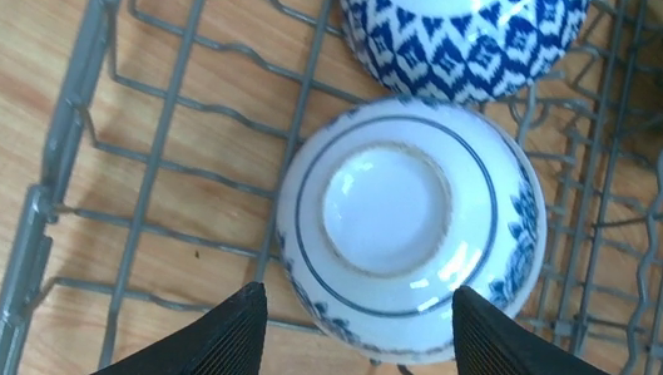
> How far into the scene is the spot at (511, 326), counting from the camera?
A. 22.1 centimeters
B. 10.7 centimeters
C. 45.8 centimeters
B.
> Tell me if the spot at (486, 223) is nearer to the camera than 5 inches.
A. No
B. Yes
A.
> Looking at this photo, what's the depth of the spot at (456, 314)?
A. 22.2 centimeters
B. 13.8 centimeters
B.
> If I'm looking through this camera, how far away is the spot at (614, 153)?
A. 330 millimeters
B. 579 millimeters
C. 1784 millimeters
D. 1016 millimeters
A.
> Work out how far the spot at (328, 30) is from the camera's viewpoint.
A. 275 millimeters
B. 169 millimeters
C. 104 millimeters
A.
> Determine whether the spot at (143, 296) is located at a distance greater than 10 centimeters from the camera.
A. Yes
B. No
A.
